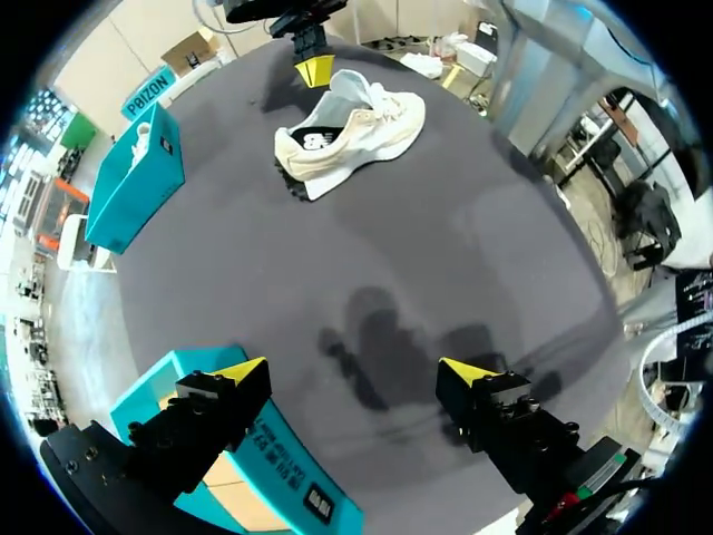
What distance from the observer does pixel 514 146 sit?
0.354m

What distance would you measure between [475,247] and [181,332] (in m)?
0.526

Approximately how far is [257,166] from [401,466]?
0.576 metres

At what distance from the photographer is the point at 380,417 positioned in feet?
0.928

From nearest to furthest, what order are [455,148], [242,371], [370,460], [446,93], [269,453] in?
[242,371], [269,453], [370,460], [455,148], [446,93]

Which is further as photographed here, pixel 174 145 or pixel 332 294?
pixel 174 145

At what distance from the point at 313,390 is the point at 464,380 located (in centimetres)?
27.3

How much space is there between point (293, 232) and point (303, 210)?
0.132ft

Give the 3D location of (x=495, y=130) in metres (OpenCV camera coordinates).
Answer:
(0.298, -0.300, 0.366)

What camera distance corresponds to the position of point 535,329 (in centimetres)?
28.2

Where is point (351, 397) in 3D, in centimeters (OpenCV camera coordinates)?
(-0.4, 17.2, 29.4)

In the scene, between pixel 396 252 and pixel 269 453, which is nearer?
pixel 269 453

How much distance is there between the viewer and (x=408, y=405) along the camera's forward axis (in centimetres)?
28.3

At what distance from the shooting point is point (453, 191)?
344mm

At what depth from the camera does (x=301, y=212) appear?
363 mm

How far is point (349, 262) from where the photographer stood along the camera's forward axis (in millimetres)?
336

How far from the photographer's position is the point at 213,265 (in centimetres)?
36.1

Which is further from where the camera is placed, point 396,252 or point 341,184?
point 341,184

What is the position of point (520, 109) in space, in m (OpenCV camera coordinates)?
(0.514, -0.504, 0.456)

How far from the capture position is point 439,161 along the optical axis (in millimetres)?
360

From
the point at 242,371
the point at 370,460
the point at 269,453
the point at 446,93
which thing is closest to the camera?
the point at 242,371

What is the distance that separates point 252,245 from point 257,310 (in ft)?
0.349

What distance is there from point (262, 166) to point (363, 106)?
0.725 feet
